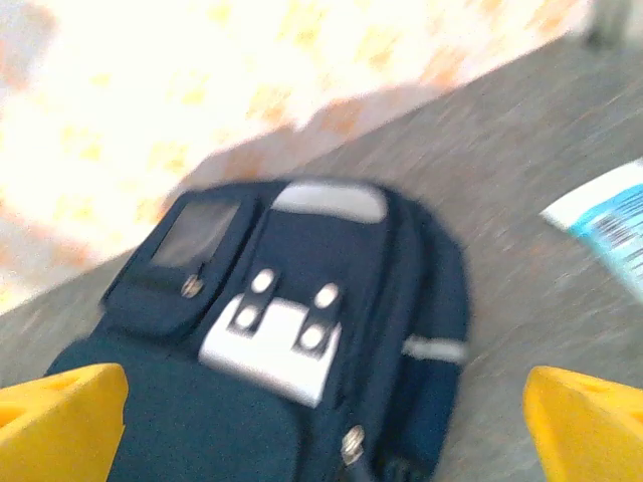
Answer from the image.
Operator: Okay, the point at (325, 346) versus the point at (329, 143): which one's closer to the camera? Tell me briefly.
Robot: The point at (325, 346), it seems.
Operator: which one closer to camera, the point at (365, 382) or the point at (373, 23)? Tell me briefly.
Robot: The point at (365, 382), by the look of it.
Operator: What depth would a depth sensor at the camera report for the point at (185, 436)? Answer in a sentence.
Robot: Its depth is about 26.2 cm.
